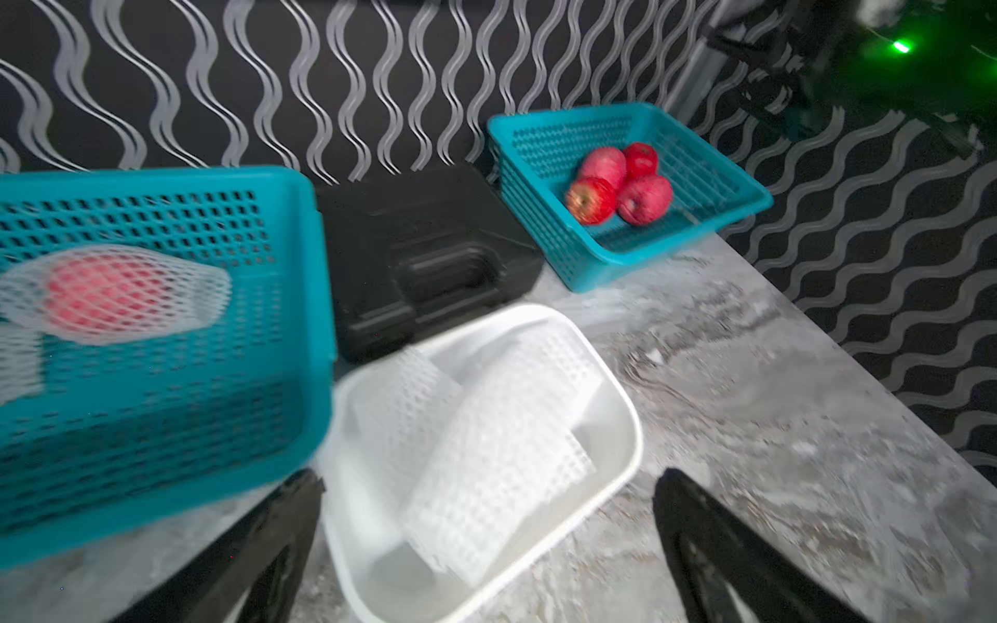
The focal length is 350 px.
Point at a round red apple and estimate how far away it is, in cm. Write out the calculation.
Location: (642, 200)
Edge pixels: (634, 180), (654, 220)
Apparent size = sqrt((654 - 634)**2 + (220 - 180)**2) = 45 px
Real size ~ 6.5 cm
Distance = focal length * real size / apparent size = 350 * 6.5 / 45 = 50.6 cm
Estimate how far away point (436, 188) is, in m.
0.413
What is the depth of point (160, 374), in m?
0.297
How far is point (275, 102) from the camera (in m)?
0.343
